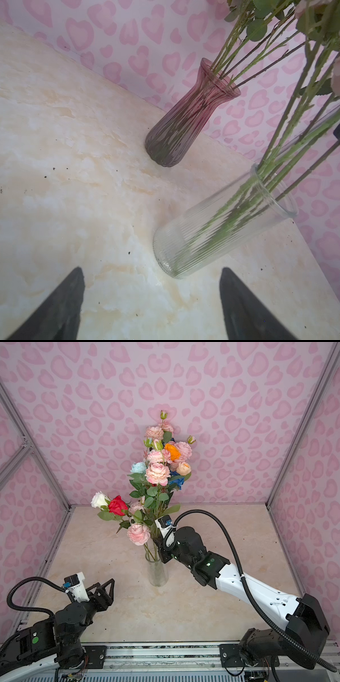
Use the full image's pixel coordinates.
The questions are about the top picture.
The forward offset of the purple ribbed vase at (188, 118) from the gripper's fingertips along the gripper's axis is 33 cm.
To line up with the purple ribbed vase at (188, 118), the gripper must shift right.
